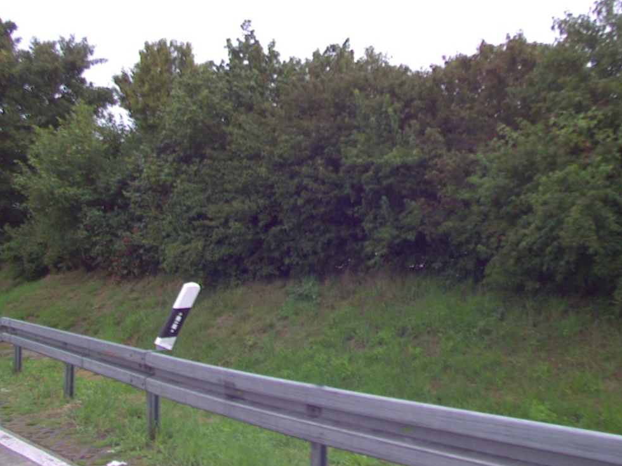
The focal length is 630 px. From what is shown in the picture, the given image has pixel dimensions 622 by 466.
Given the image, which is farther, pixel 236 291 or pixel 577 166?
pixel 236 291

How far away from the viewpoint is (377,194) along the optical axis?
29.4ft

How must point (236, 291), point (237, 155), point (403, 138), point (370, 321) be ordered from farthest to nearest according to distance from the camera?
point (237, 155)
point (236, 291)
point (403, 138)
point (370, 321)

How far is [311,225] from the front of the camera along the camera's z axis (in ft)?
33.0

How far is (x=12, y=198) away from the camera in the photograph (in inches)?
817

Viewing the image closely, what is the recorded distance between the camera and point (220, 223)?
10969mm

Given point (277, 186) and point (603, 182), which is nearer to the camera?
point (603, 182)

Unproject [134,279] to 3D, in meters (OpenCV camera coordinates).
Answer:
(-4.15, 1.07, 14.94)

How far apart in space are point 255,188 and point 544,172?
511 centimetres

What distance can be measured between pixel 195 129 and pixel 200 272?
288cm

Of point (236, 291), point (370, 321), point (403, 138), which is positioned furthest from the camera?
point (236, 291)

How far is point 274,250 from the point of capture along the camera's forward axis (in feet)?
36.0

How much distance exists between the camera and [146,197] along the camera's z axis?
46.2ft

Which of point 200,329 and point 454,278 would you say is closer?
point 454,278

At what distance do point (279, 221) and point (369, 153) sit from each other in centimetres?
284

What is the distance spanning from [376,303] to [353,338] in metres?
0.79

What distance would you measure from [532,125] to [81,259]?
466 inches

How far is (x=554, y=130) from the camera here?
7.00 metres

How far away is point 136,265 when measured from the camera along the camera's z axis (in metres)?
14.2

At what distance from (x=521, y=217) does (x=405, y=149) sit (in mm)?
1903

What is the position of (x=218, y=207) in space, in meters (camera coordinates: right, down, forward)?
(-1.64, -0.43, 11.23)

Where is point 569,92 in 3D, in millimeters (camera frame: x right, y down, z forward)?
(2766, -1459, 6810)

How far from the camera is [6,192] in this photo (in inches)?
784
